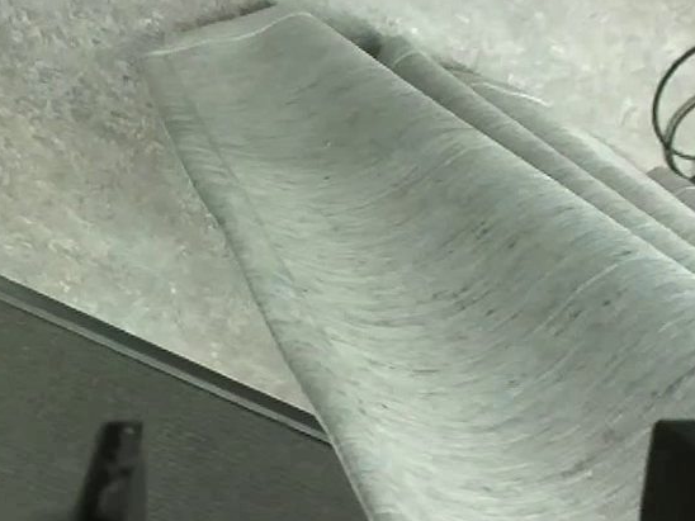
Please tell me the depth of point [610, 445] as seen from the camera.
390 millimeters.

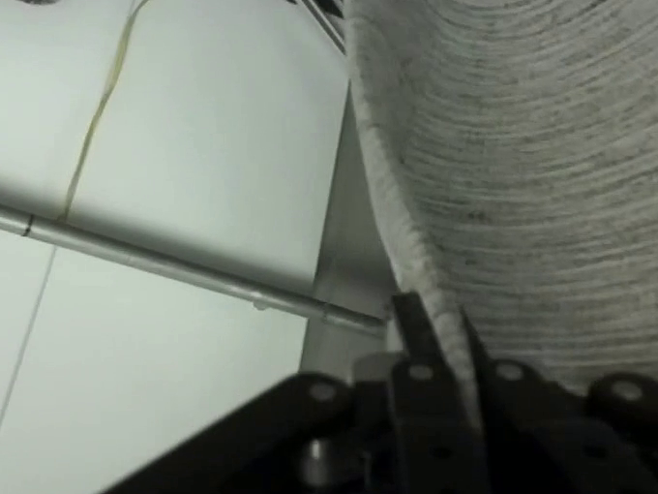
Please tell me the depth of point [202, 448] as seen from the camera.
104 millimeters.

